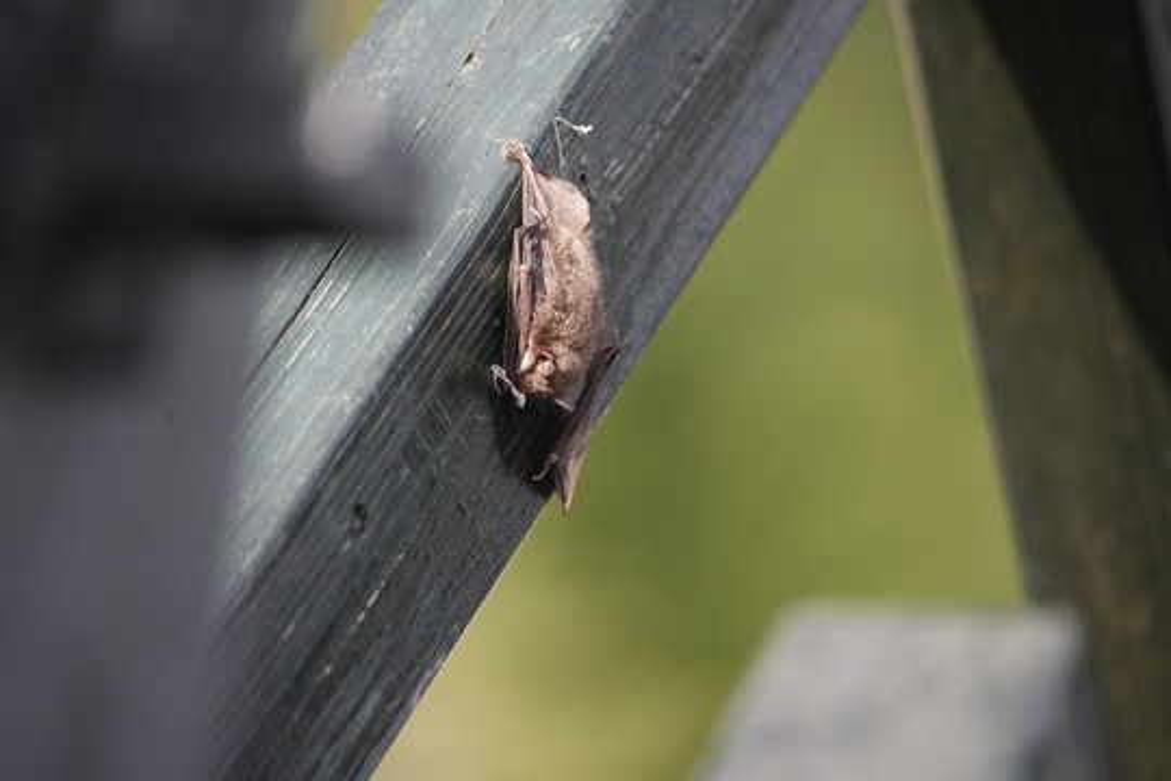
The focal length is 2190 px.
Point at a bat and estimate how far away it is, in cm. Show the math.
Position in the image: (554, 315)
Edges: (519, 142), (567, 510)
Size in the image = √((567 - 519)² + (510 - 142)²) = 371 px
Physical size ≈ 7.8 cm
Depth = focal length × physical size / size in the image = 2190 × 7.8 / 371 = 46.0 cm
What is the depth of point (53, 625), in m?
0.29
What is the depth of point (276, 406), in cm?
41.1
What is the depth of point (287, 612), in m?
0.40
